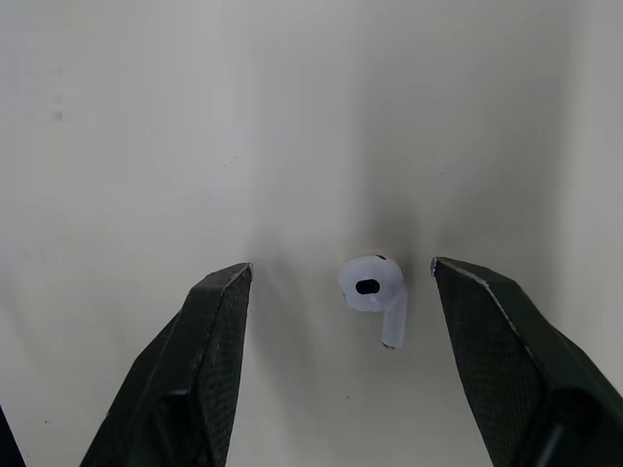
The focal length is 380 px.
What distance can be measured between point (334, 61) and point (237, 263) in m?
0.06

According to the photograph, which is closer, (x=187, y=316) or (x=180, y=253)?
(x=187, y=316)

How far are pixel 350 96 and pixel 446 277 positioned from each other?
5.0 centimetres

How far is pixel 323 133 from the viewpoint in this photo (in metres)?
0.09

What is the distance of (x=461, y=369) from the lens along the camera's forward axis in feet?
0.28

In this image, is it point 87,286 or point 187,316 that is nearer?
point 187,316

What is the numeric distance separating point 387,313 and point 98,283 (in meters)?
0.09

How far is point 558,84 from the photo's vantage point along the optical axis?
84 millimetres

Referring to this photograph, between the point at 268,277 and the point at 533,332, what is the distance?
6.6 cm

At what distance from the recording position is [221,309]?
0.07 m

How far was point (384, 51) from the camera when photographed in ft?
0.28

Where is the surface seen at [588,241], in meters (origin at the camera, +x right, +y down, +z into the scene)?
(0.072, 0.001, 0.096)

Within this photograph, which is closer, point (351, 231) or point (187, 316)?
point (187, 316)

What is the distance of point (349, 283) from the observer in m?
0.10

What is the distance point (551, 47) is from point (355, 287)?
0.233 feet

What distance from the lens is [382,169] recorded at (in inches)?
3.69

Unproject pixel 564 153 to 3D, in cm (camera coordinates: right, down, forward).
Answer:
(6.1, -2.0, 9.0)

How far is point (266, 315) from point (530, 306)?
0.223 feet

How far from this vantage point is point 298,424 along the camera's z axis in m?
0.12

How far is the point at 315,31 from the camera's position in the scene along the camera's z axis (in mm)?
84

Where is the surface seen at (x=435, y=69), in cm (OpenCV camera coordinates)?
(2.8, -3.8, 8.4)
